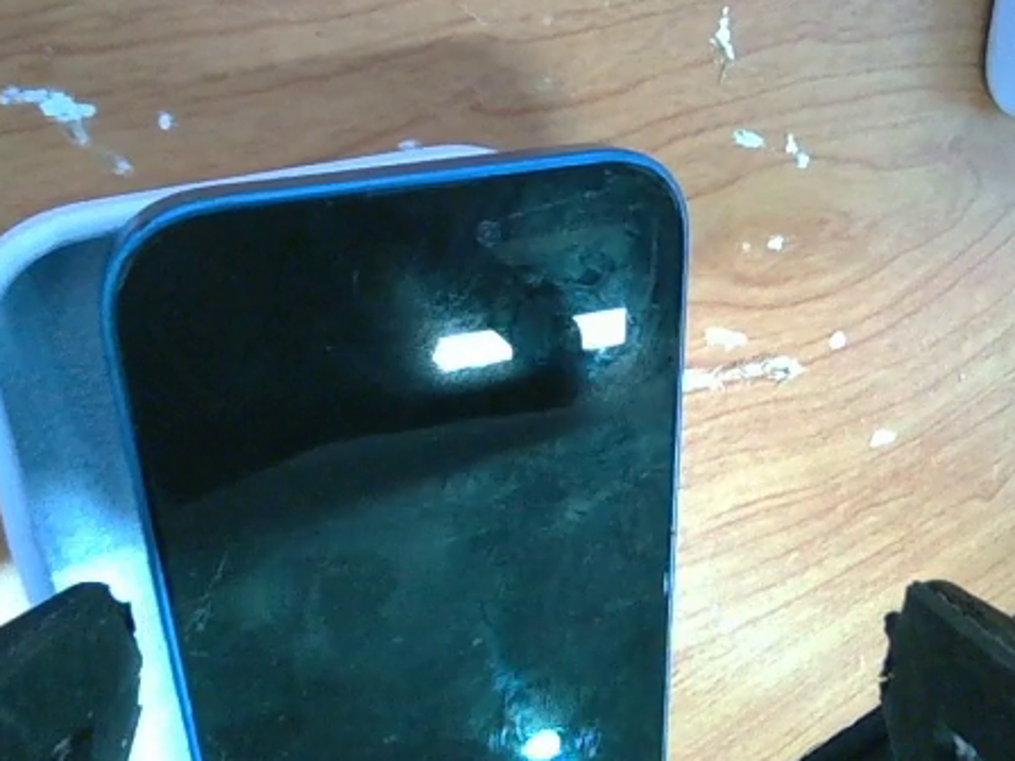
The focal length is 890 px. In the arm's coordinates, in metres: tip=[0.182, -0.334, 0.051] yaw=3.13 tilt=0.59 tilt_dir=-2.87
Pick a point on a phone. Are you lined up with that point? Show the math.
Phone: pixel (402, 379)
Where the gripper would land: (417, 547)
Error right in the picture ~ -0.001 m
Error up in the picture ~ 0.023 m
Picture right, in the arm's axes = (cos(yaw), sin(yaw)) = (cos(3.13), sin(3.13)) = (-1.000, 0.012)
Picture up, in the arm's axes = (-sin(yaw), cos(yaw)) = (-0.012, -1.000)
Move = error right * picture right + error up * picture up = -0.001 * (-1.000, 0.012) + 0.023 * (-0.012, -1.000) = (0.001, -0.023) m
Target = tip + move = (0.182, -0.334) + (0.001, -0.023) = (0.183, -0.357) m
Distance to move = sqrt(0.001**2 + (-0.023)**2) = 0.023 m
Lined up (within 0.02 m)? 0.023 >= 0.02, so no
